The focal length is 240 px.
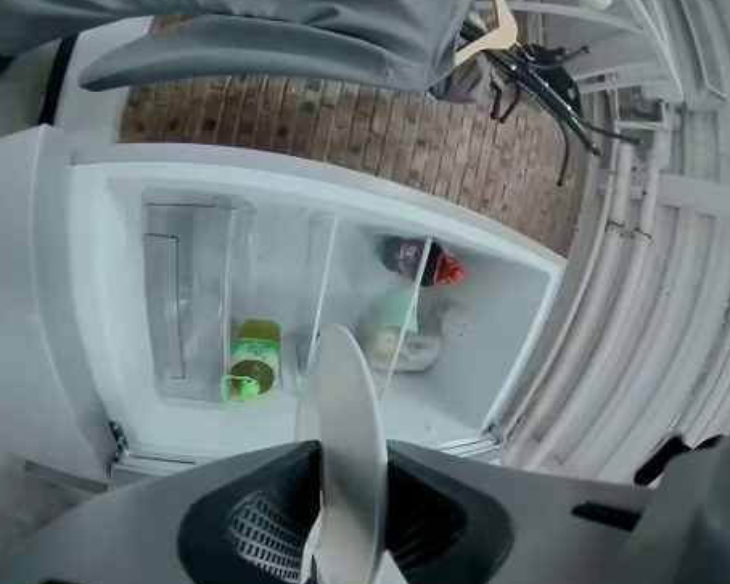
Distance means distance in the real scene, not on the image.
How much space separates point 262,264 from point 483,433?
740 millimetres

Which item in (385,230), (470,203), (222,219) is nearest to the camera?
(222,219)

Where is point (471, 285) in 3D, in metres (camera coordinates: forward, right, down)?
(0.618, 0.280, -0.020)

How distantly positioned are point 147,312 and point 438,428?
0.644 m

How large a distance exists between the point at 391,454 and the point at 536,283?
52.1 cm

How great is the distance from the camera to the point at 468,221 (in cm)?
33.6

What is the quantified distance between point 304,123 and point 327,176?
61.2 centimetres

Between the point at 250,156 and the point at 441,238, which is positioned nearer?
the point at 250,156

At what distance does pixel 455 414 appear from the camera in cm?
56.9

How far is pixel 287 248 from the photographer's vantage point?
2.172ft

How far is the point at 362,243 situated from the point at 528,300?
1.523ft

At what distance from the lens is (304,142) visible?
709 millimetres

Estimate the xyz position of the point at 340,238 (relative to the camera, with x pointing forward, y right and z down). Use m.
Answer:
(0.703, -0.071, -0.156)

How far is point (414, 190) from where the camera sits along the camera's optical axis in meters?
0.301

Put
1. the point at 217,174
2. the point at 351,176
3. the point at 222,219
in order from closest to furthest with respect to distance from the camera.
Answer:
the point at 217,174 < the point at 351,176 < the point at 222,219

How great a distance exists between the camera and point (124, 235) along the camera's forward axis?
24.6cm

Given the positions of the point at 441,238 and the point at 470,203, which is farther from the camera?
the point at 470,203

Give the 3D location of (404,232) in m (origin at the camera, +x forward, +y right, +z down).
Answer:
(0.536, 0.087, -0.133)

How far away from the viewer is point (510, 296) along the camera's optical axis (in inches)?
20.26

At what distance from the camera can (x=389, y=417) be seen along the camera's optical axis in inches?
20.19

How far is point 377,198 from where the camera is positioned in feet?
0.944

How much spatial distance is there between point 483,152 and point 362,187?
91.7 centimetres

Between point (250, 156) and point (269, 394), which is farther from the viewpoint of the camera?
point (269, 394)
